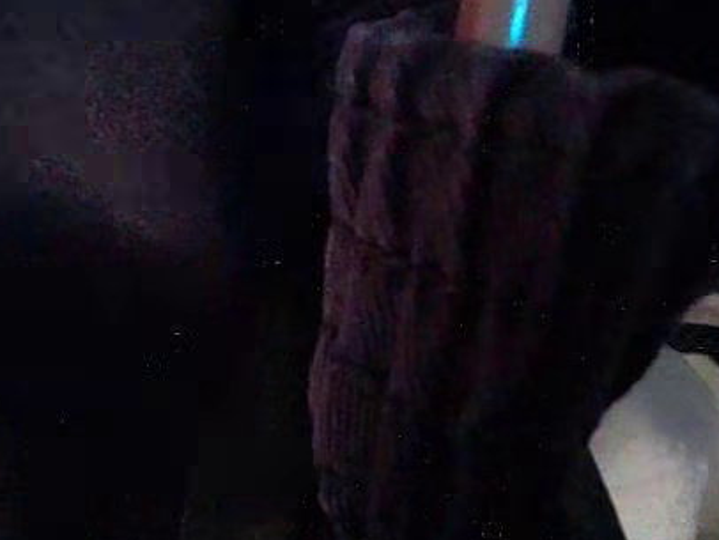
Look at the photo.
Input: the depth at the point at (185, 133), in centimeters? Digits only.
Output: 7.4
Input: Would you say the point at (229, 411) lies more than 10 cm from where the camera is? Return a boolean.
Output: false
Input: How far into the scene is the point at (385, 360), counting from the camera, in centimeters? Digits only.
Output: 5.5
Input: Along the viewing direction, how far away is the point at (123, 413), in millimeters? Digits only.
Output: 85
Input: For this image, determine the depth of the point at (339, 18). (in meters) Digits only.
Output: 0.076
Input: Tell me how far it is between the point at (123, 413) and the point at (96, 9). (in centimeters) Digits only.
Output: 4.6
